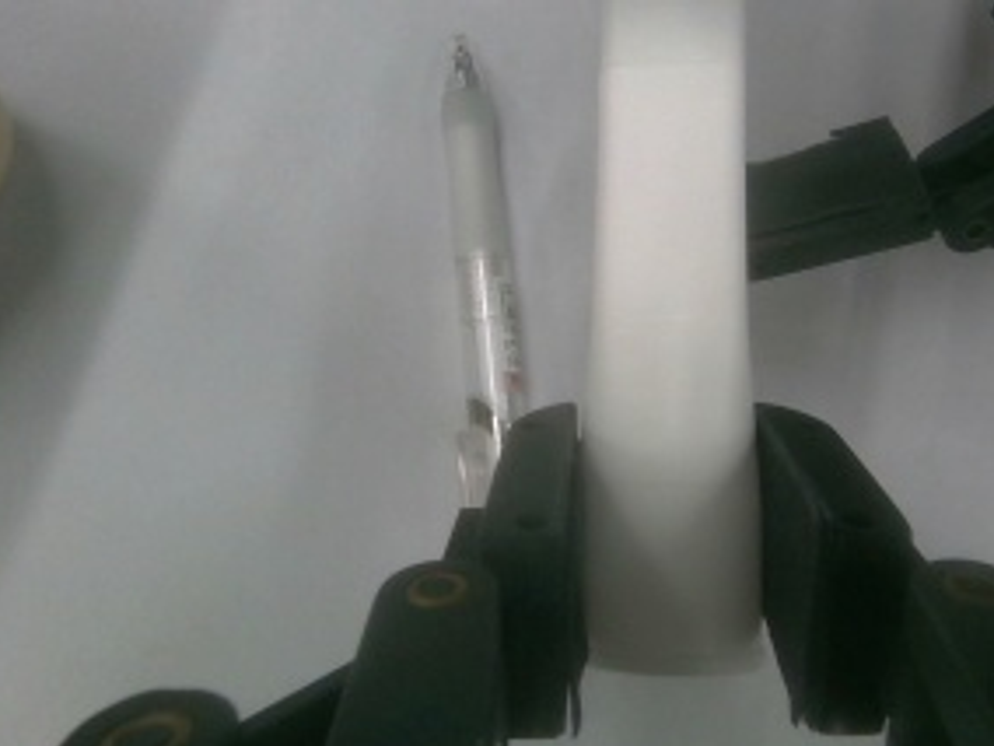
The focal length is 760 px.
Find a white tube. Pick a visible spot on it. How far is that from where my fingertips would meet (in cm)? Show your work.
Where the fingertips would meet: pixel (656, 471), depth ≈ 11.4 cm
White tube: pixel (670, 432), depth ≈ 8.3 cm
Ahead = object depth - fingertip depth = 8.3 - 11.4 = -3.1 cm
Right of the fingertips ≈ -0.1 cm
Down from the fingertips ≈ -0.6 cm
Straight-line distance = sqrt(ahead^2 + right^2 + down^2) = sqrt((-3.1)^2 + (-0.1)^2 + (-0.6)^2) = 3.2 cm
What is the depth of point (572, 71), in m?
0.180
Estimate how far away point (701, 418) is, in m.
0.083
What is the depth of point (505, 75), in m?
0.177
